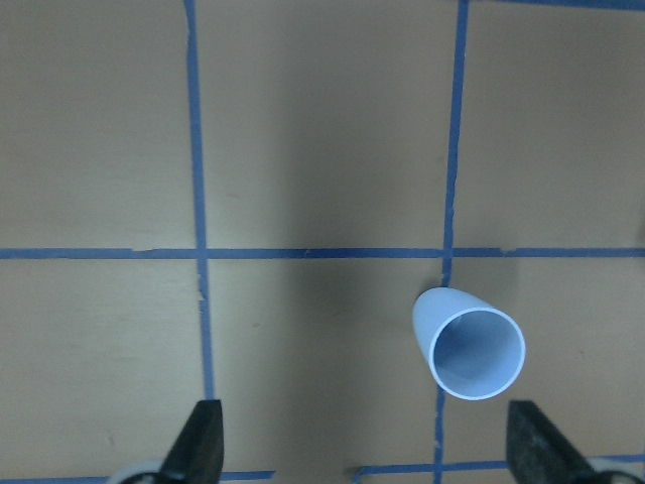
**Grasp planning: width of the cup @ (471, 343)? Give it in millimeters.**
76 millimeters

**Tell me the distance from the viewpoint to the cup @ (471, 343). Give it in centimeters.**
44.9 centimeters

